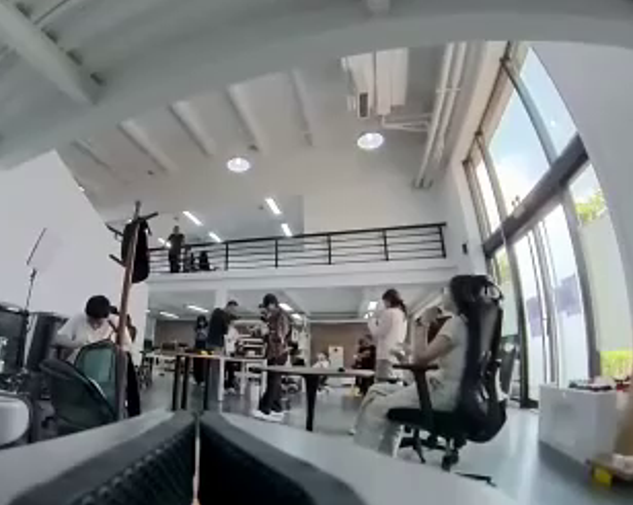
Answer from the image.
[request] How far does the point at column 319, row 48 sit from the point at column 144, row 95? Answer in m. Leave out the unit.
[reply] 1.10
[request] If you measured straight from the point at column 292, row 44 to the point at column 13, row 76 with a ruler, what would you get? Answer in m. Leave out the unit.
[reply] 2.02
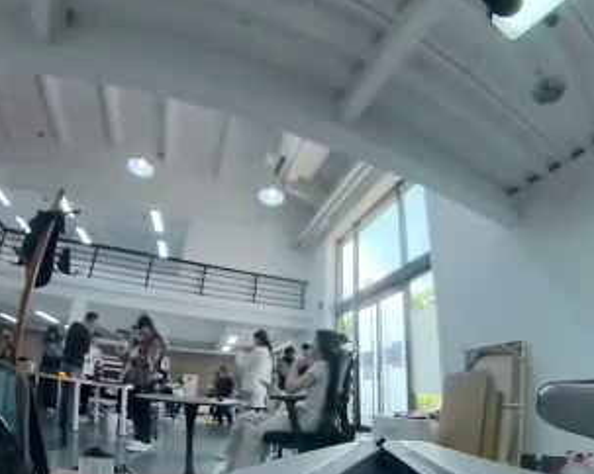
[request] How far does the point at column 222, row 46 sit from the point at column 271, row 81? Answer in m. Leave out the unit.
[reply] 0.37
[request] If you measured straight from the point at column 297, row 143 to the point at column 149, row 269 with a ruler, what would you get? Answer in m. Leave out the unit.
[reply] 3.95
